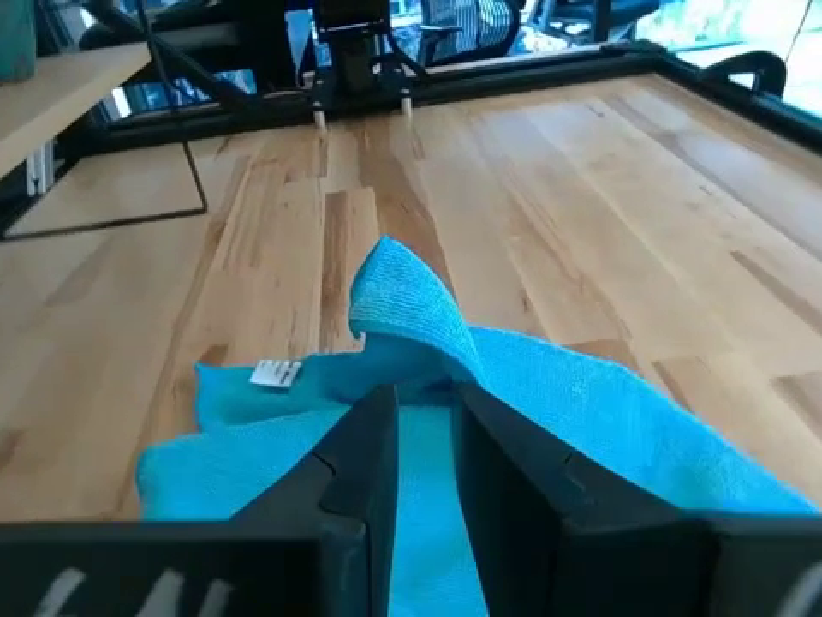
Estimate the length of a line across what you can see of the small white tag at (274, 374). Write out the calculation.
Actual size ≈ 2.3 cm
Opposite edges: (252, 374), (295, 374)
Size in pixels = 295 - 252 = 43 px
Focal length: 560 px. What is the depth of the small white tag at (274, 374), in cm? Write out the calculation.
Distance = focal length * actual size / size in pixels = 560 * 2.3 / 43 = 30.0 cm
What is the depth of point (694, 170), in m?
0.463
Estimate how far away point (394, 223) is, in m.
0.444
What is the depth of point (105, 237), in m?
0.501
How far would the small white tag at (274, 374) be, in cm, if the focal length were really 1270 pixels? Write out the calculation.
Distance = focal length * actual size / size in pixels = 1270 * 2.3 / 43 = 67.9 cm
